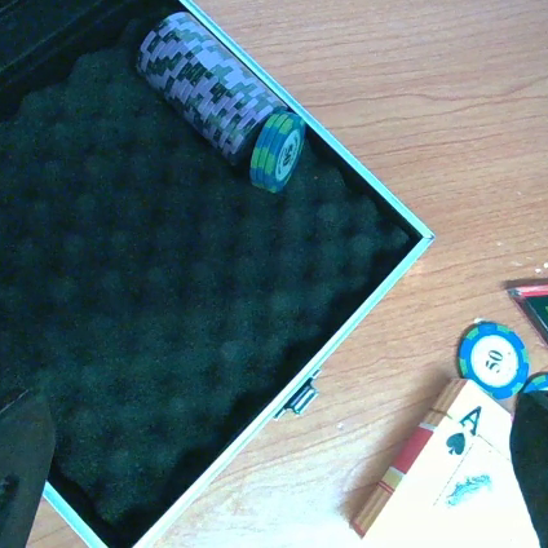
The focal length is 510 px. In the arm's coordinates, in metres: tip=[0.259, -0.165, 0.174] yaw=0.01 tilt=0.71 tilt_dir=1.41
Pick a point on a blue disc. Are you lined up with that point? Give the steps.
Blue disc: at (494, 359)
Where the gripper would land if lowered vertically: (238, 396)
Error right in the picture ≈ 0.137 m
Error up in the picture ≈ 0.017 m
Picture right, in the arm's axes = (cos(yaw), sin(yaw)) = (cos(0.01), sin(0.01)) = (1.000, 0.010)
Picture up, in the arm's axes = (-sin(yaw), cos(yaw)) = (-0.010, 1.000)
Move = error right × picture right + error up × picture up = 0.137 × (1.000, 0.010) + 0.017 × (-0.010, 1.000) = (0.137, 0.018) m
New position = tip + move = (0.259, -0.165) + (0.137, 0.018) = (0.396, -0.147) m
Distance to move = √(0.137² + 0.018²) = 0.138 m
Lined up (within 0.02 m)? 0.138 ≥ 0.02, so no
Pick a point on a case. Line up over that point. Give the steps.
Case: at (69, 250)
Where the gripper would land if lowered vertically: (238, 396)
Error right in the picture ≈ -0.082 m
Error up in the picture ≈ 0.068 m
Picture right, in the arm's axes = (cos(yaw), sin(yaw)) = (cos(0.01), sin(0.01)) = (1.000, 0.010)
Picture up, in the arm's axes = (-sin(yaw), cos(yaw)) = (-0.010, 1.000)
Move = error right × picture right + error up × picture up = -0.082 × (1.000, 0.010) + 0.068 × (-0.010, 1.000) = (-0.083, 0.067) m
New position = tip + move = (0.259, -0.165) + (-0.083, 0.067) = (0.176, -0.098) m
Distance to move = √((-0.083)² + 0.067²) = 0.107 m
Lined up before the move (within 0.02 m)? 0.107 ≥ 0.02, so no
